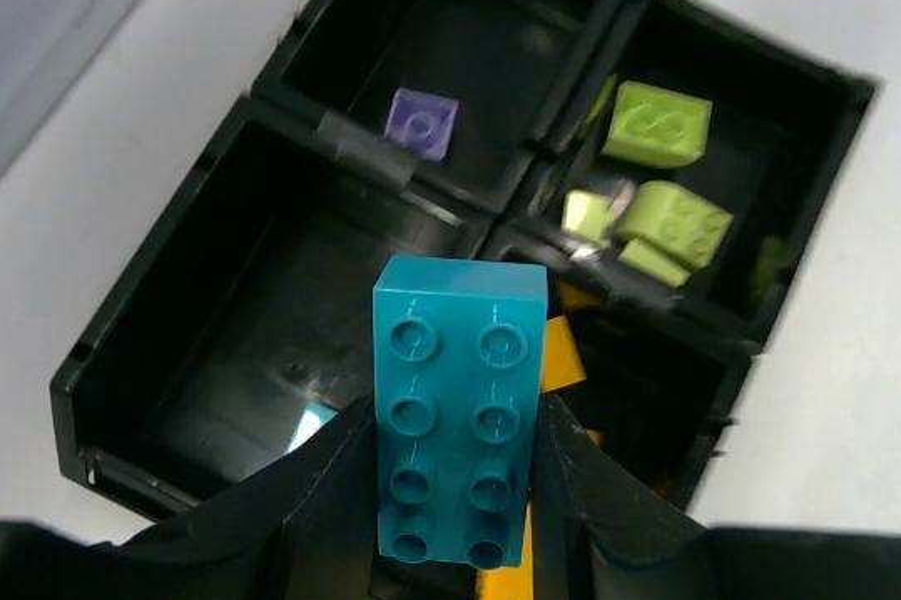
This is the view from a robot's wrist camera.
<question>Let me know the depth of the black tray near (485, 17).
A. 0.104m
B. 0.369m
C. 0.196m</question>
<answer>B. 0.369m</answer>
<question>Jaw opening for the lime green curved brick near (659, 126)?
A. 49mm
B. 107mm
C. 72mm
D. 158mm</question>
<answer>A. 49mm</answer>
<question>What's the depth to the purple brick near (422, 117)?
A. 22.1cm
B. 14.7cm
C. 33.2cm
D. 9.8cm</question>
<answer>C. 33.2cm</answer>
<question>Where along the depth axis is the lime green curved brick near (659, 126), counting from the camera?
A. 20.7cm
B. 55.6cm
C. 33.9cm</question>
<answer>C. 33.9cm</answer>
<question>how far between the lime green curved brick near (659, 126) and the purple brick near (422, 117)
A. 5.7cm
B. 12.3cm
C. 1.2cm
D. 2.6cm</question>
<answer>B. 12.3cm</answer>
